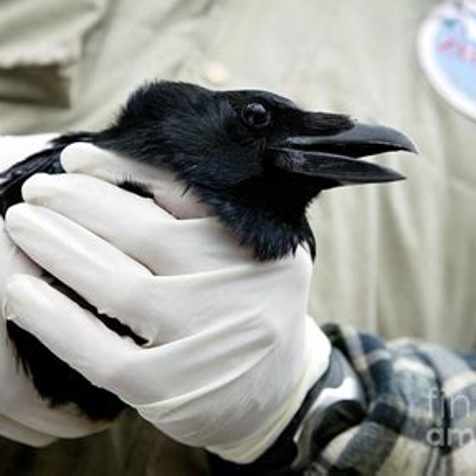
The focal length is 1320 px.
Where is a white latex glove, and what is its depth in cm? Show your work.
Location: (167, 303)
Edge pixels: (25, 190), (296, 409)
Size in the image = √((296 - 25)² + (409 - 190)²) = 348 px
True size ≈ 12.7 cm
Distance from the camera = focal length × true size / size in the image = 1320 × 12.7 / 348 = 48.2 cm
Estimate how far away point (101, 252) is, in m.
0.48
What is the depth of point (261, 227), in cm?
47.8
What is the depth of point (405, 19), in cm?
68.8
